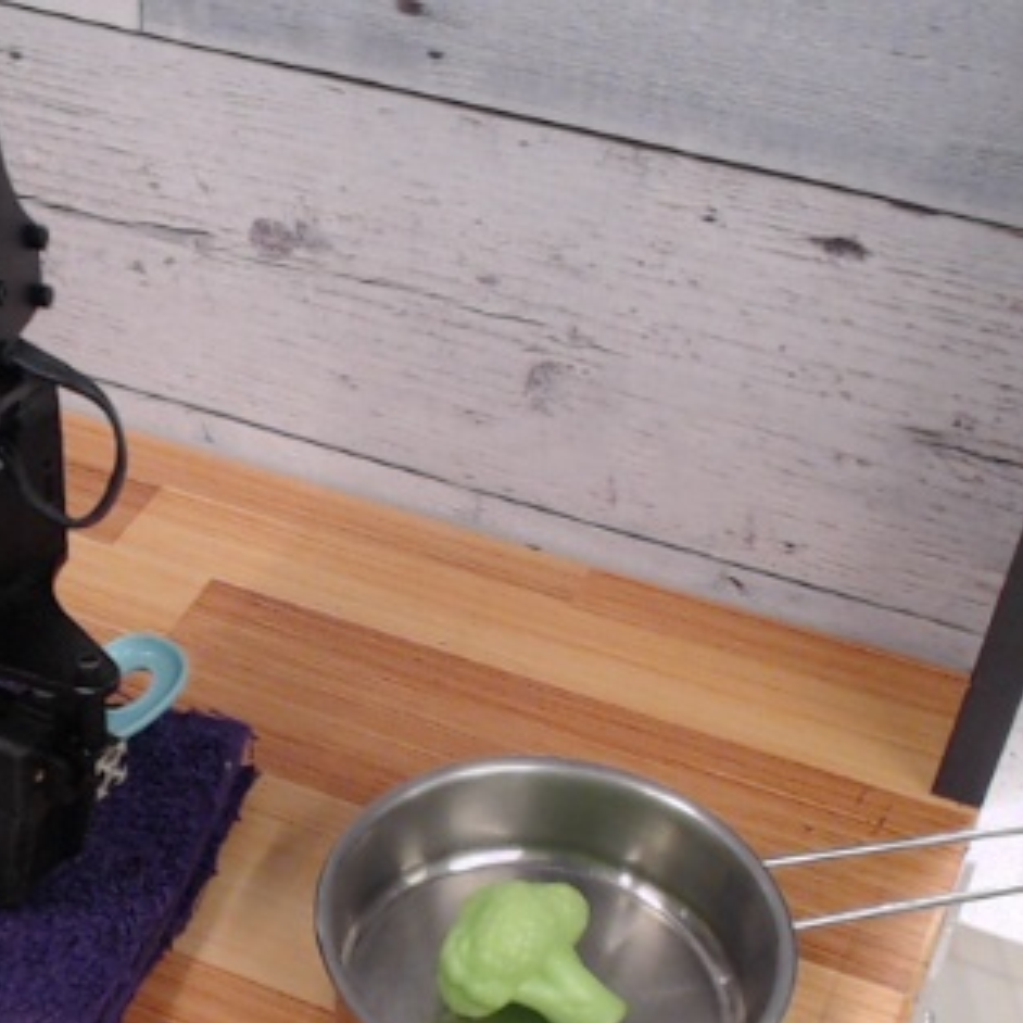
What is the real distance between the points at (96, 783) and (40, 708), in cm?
1.9
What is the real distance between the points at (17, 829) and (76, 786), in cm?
1.6
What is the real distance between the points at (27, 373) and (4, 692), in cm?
6.6
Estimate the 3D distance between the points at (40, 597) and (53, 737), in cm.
3.1
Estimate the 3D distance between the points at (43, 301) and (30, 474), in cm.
3.5
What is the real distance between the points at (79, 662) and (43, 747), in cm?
2.0
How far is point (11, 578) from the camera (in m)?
0.413
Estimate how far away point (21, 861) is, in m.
0.415
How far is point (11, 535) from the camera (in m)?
0.407
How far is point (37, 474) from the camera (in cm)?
40.7
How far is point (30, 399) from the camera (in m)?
0.396
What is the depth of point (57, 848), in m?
0.435
